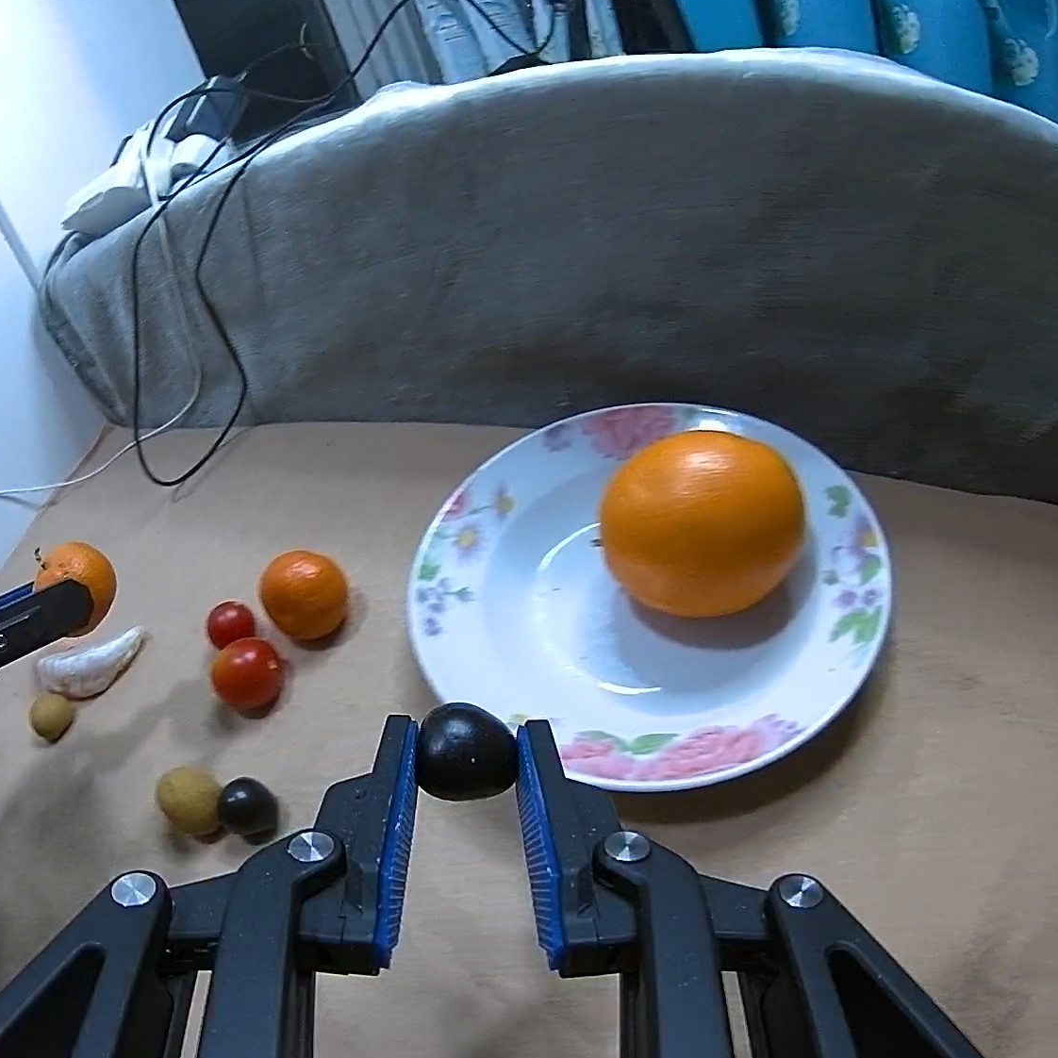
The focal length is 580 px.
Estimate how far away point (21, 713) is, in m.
0.289
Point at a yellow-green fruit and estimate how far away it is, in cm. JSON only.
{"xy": [186, 791], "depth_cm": 19.8}
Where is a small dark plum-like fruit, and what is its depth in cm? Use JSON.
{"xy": [464, 752], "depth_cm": 11.3}
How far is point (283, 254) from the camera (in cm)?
28.0
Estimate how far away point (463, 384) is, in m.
0.313
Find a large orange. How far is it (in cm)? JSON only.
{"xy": [700, 519], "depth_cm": 17.0}
